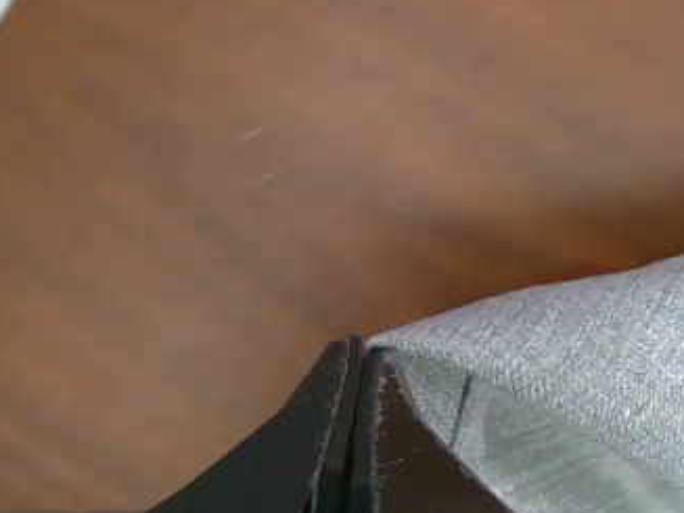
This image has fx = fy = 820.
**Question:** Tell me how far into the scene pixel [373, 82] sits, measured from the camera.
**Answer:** 30.4 cm

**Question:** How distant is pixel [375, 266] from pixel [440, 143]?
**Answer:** 5.3 cm

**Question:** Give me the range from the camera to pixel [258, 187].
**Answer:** 30.9 cm

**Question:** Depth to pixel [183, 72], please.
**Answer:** 30.8 cm

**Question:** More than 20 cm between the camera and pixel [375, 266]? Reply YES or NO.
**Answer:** YES

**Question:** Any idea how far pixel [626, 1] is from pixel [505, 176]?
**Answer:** 8.1 cm

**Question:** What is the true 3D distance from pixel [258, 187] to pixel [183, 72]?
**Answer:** 5.1 cm

